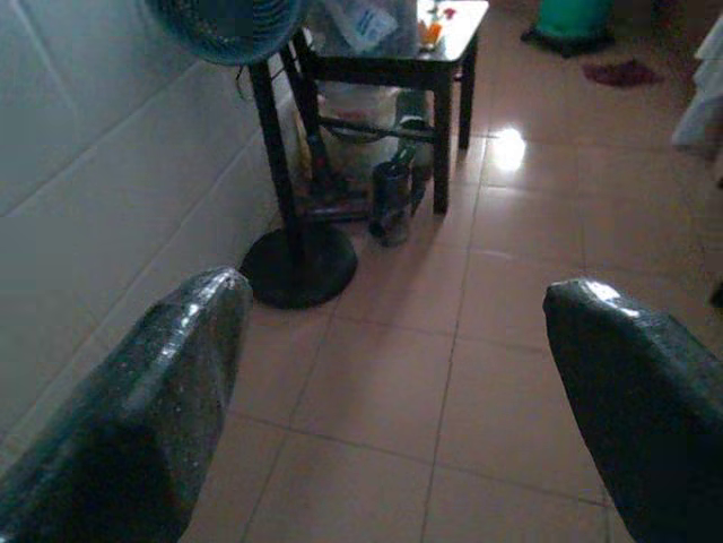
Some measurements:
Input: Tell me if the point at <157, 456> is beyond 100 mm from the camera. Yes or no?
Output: No
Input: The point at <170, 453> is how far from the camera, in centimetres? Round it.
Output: That's 6 cm.
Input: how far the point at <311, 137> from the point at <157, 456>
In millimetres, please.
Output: 1227 mm or so.
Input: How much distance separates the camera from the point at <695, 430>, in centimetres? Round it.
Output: It's about 6 cm away.
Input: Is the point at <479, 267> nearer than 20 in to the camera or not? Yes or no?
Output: No
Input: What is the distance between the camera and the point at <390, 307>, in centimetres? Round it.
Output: Roughly 106 cm from the viewpoint.
